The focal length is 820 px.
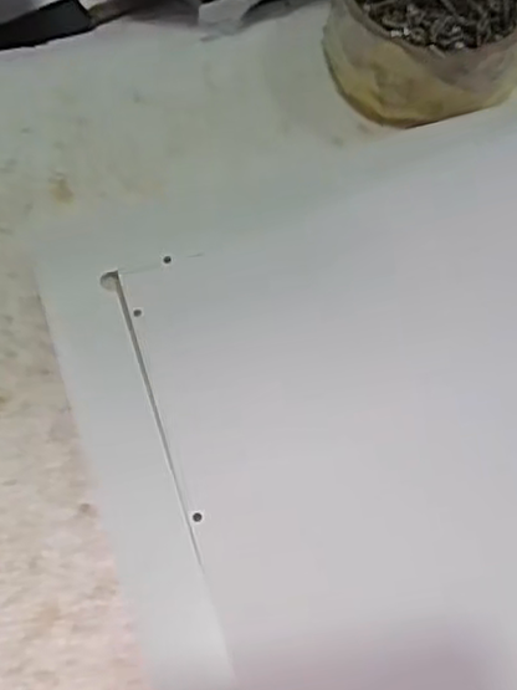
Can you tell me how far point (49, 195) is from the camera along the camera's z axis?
348mm

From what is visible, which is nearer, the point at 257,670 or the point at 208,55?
the point at 257,670

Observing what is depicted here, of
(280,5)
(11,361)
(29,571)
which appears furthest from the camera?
(280,5)

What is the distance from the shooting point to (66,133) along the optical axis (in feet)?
1.192

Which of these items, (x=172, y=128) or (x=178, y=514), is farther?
(x=172, y=128)

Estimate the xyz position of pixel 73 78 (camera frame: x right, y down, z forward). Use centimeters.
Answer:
(-7.9, -11.4, 37.5)

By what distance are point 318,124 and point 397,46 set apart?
0.160ft

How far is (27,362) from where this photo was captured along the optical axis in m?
0.315

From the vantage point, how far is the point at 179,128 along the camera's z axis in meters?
0.364

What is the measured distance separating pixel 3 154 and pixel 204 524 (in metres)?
0.185

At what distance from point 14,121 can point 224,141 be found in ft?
0.293

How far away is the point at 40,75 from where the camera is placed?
0.376 meters

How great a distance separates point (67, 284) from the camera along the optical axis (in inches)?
12.39

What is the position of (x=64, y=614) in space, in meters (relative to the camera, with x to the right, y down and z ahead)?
(-0.066, 0.091, 0.274)

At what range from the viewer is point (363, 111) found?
365 millimetres

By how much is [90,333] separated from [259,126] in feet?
0.407

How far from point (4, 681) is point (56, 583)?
3.5cm

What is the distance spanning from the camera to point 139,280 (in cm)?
31.5

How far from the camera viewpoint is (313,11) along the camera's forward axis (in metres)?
0.397

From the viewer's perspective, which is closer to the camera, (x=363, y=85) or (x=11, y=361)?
(x=11, y=361)

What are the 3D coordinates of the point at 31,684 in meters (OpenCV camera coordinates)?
(-0.075, 0.112, 0.265)

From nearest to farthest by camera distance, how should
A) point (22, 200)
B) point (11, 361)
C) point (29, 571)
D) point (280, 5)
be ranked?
1. point (29, 571)
2. point (11, 361)
3. point (22, 200)
4. point (280, 5)

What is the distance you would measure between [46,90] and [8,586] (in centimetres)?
21.3
